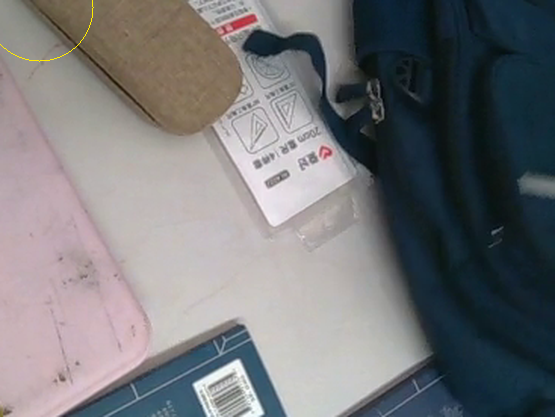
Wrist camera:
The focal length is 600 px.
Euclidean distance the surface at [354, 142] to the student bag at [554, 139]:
12 centimetres
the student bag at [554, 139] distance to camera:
36 centimetres
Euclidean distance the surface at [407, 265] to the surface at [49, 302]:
20 centimetres
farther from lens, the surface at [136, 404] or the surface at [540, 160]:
The surface at [540, 160]
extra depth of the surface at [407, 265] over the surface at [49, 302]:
8 centimetres
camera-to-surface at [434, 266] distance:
36 centimetres
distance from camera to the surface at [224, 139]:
36 centimetres
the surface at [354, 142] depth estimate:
40 centimetres
